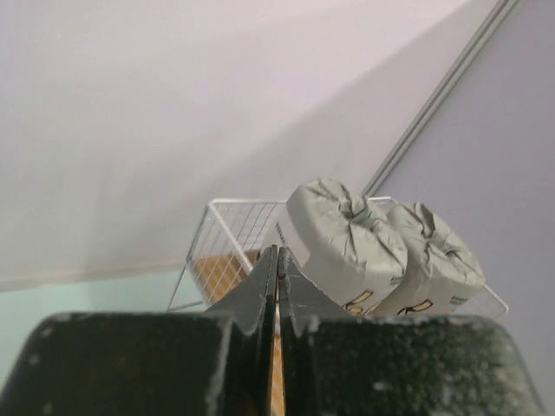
How far back from the lens is the spot at pixel (422,309)?
31.8 centimeters
Find the depth of the spot at pixel (224,21).
51.6 centimeters
How far away does the grey rolls at (378,247) sit from the point where this was shot?
26.9 centimeters
What is the distance between the camera and the spot at pixel (166,192)?
69.1 centimeters
